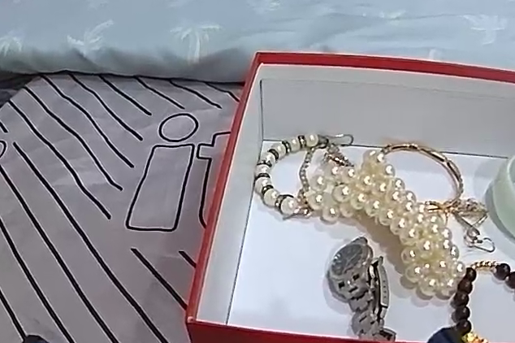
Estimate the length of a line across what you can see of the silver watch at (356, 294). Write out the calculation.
True size ≈ 2.5 cm
Opposite edges: (338, 299), (387, 286)
Apparent size = √((387 − 338)² + (299 − 286)²) = 51 px
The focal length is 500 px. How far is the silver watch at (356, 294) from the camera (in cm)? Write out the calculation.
Depth = focal length × true size ÷ apparent size = 500 × 2.5 ÷ 51 = 24.5 cm
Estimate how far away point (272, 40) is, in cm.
35.7
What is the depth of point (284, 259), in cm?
25.7
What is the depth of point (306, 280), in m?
0.246
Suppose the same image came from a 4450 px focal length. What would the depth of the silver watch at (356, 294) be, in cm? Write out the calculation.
Depth = focal length × true size ÷ apparent size = 4450 × 2.5 ÷ 51 = 218.1 cm
